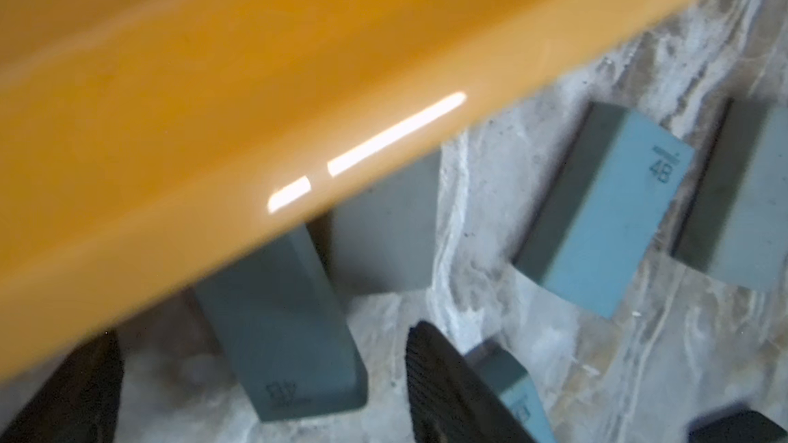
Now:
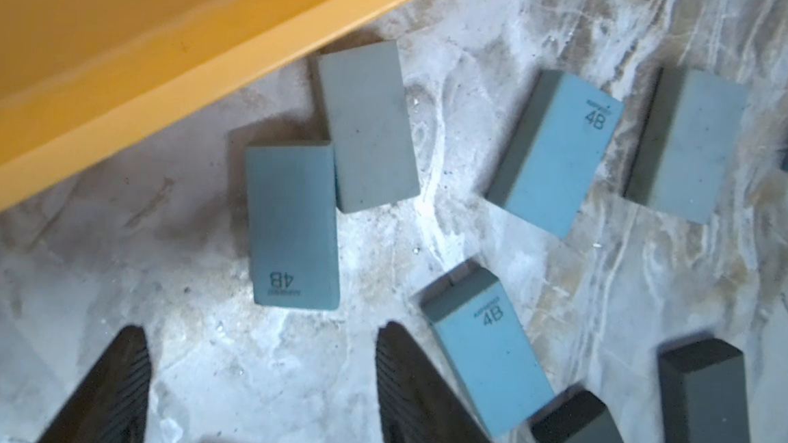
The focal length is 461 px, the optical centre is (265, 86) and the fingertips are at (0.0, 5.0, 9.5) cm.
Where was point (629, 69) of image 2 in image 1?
[694, 100]
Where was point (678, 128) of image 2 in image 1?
[752, 179]
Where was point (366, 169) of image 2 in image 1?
[374, 240]
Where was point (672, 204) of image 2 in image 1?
[735, 271]
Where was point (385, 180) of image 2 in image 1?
[400, 256]
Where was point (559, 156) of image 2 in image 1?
[613, 218]
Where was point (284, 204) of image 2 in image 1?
[270, 297]
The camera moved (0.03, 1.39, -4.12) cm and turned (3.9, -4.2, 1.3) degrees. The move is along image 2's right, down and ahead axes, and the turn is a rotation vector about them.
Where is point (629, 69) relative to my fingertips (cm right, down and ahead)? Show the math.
In image 1: (694, 100)
Lens distortion: small
Without the rotation = (694, 100) rotated by (-3.9, 4.2, -1.3) degrees = (764, 123)
Shift in x = 764 - 629 = 135 px
Pixels from centre = 764 - 265 = 499 px
Depth = (focal length * move right - pixels from centre * move ahead) / shift = (461 * 0.03 - 499 * (-4.12)) / 135 = (13.83 - (-2055.88)) / 135 = 2069.71 / 135 = 15.3 cm
Right of the camera = (x - centre x) * depth / focal length = (629 - 265) * 15.3 / 461 = 12.1 cm
Down from the camera = (y - centre y) * depth / focal length = (69 - 86) * 15.3 / 461 = -0.6 cm
Offset = (right, down, depth) - fingertips = (12.1, -0.6, 15.3) - (0.0, 5.0, 9.5) = (12.1, -5.6, 5.8) cm
Between the fingers? no
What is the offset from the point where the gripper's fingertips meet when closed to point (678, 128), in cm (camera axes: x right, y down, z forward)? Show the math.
In image 1: (752, 179)
Lens distortion: small
Without the rotation = (752, 179) rotated by (-3.9, 4.2, -1.3) degrees = (842, 209)
Shift in x = 842 - 678 = 164 px
Pixels from centre = 842 - 265 = 577 px
Depth = (focal length * move right - pixels from centre * move ahead) / shift = (461 * 0.03 - 577 * (-4.12)) / 164 = (13.83 - (-2377.24)) / 164 = 2391.07 / 164 = 14.6 cm
Right of the camera = (x - centre x) * depth / focal length = (678 - 265) * 14.6 / 461 = 13.1 cm
Down from the camera = (y - centre y) * depth / focal length = (128 - 86) * 14.6 / 461 = 1.3 cm
Offset = (right, down, depth) - fingertips = (13.1, 1.3, 14.6) - (0.0, 5.0, 9.5) = (13.1, -3.7, 5.1) cm
Between the fingers? no
